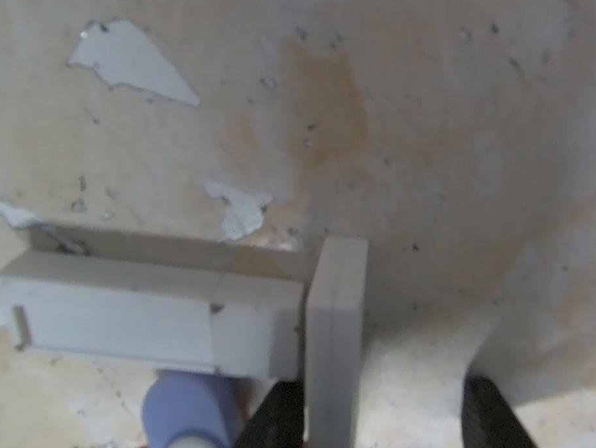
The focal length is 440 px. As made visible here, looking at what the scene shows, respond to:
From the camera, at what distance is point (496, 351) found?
0.295ft

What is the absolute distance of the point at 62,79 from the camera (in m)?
0.079

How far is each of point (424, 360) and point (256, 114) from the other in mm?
59

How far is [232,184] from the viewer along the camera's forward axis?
0.083 meters

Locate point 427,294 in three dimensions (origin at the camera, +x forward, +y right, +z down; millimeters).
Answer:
(86, 26, 13)

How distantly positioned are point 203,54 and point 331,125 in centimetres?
2.4

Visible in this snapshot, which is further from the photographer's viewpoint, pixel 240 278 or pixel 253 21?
pixel 240 278

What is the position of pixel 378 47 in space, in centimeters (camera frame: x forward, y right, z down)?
(6.6, 1.3, -2.6)

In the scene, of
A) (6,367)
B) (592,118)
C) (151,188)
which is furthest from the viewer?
(6,367)

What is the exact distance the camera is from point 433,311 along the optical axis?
8.8 cm

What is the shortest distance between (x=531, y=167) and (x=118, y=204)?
0.250ft

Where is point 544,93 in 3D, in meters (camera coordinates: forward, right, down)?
(0.064, 0.040, -0.019)

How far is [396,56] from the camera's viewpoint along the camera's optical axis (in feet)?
0.216

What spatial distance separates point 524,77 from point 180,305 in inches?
2.88

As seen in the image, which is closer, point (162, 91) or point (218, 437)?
point (162, 91)

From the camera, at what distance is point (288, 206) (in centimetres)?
8.3

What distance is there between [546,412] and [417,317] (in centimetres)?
3.7

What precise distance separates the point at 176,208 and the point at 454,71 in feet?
0.183

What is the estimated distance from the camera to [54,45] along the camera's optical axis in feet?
0.250

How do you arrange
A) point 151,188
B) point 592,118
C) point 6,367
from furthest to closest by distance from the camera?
1. point 6,367
2. point 151,188
3. point 592,118

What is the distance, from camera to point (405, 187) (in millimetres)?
76

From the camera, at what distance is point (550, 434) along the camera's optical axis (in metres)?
0.098

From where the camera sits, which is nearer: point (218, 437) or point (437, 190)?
point (437, 190)
